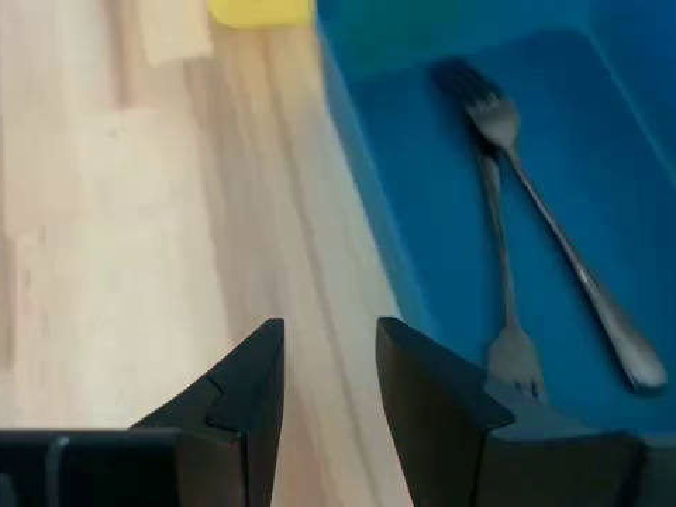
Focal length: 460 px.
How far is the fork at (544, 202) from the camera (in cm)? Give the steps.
True span ≈ 20.3 cm
Endpoints: (453, 60), (662, 386)
Span in pixels = √((662 - 453)² + (386 - 60)²) = 387 px
Depth = focal length · true span / span in pixels = 460 · 20.3 / 387 = 24.1 cm
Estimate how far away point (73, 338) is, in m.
0.23
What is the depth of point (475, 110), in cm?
25.2
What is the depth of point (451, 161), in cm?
25.4
